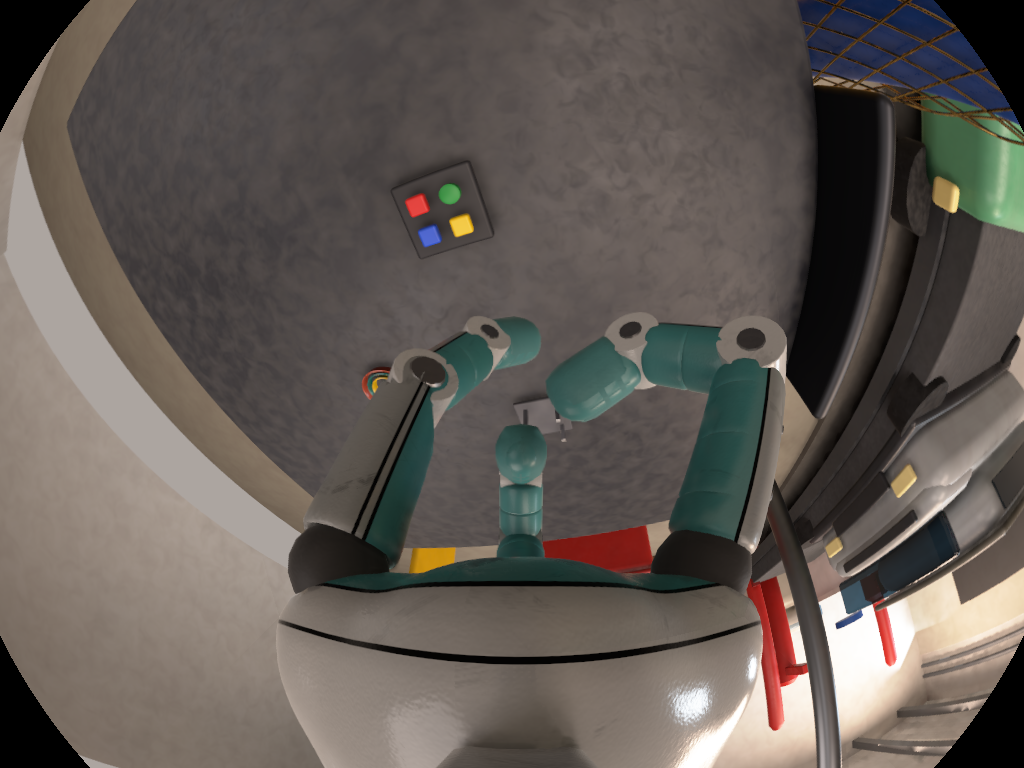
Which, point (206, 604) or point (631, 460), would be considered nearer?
point (631, 460)

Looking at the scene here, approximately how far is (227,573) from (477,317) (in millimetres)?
7943

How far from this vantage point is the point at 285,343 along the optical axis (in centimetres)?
56.3

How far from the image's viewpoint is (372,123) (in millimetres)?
326

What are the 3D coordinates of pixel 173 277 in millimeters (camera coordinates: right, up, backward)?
(-701, 220, -440)

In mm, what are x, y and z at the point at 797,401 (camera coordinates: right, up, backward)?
(2218, -136, -2026)

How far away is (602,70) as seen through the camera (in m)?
0.280

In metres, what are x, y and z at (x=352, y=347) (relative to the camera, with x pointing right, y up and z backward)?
(-0.287, 0.066, -0.572)

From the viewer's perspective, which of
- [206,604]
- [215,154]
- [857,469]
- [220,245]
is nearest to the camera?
[215,154]

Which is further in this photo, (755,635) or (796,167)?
(796,167)

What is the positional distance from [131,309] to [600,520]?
11.533 feet

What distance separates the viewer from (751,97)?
0.871 feet

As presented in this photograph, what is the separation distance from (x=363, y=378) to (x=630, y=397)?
511 mm

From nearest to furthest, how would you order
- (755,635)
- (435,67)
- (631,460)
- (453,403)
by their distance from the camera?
(755,635), (453,403), (435,67), (631,460)

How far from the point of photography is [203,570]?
12.669 ft

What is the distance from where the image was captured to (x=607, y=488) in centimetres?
87.7

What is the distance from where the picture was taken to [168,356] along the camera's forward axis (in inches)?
71.18

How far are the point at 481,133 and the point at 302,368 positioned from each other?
54.2 centimetres

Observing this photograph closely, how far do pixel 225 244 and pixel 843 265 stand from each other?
1.019 meters

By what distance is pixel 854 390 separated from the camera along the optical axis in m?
1.830

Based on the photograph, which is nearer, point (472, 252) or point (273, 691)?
point (472, 252)

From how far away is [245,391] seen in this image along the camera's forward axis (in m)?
0.656

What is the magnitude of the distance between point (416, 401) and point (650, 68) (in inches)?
18.72
